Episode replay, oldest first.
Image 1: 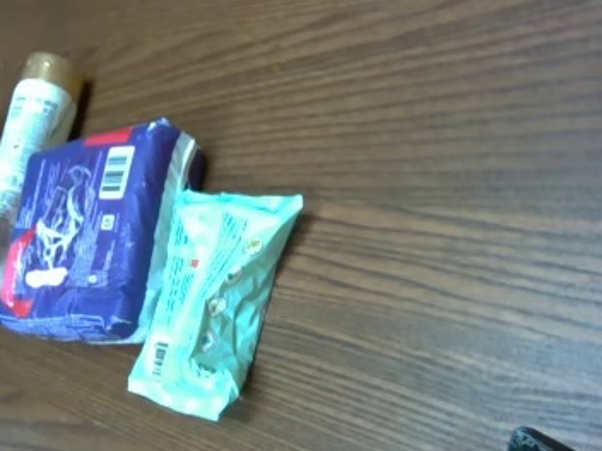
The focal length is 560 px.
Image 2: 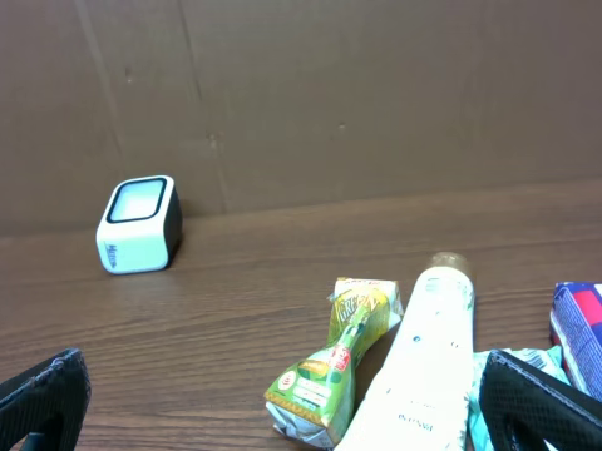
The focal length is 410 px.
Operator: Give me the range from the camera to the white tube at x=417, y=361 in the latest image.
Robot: I'd say 281mm.
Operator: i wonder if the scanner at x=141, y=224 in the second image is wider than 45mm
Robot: yes
